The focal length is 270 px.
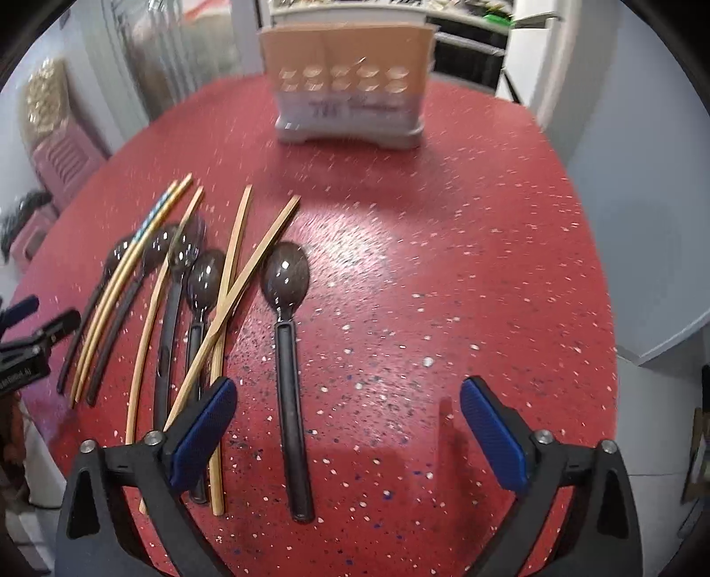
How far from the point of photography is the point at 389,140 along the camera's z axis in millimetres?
230

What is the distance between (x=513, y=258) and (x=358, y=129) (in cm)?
18.4

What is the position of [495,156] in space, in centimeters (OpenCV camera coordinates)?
(16.6, -16.5, 24.2)

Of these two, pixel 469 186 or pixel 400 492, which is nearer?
pixel 400 492

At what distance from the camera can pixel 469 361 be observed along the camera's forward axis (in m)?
0.140

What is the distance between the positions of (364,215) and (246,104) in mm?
343

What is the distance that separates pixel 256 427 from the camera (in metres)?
0.126

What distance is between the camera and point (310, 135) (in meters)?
0.241

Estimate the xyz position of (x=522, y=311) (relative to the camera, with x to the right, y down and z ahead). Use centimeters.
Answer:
(11.5, 0.5, 15.3)

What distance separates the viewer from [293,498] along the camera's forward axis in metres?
0.105

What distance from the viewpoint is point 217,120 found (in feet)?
1.010

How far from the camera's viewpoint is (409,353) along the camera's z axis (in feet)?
0.472

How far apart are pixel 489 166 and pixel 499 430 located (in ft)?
0.858

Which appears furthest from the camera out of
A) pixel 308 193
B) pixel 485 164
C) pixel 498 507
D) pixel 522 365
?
pixel 485 164

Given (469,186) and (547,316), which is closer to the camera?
(547,316)

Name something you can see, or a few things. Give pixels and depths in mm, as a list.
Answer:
- beige utensil holder (349,89): 189 mm
- outermost black spoon (289,355): 142 mm

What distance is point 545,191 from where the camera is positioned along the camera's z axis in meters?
0.215

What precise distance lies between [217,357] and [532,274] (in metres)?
0.217
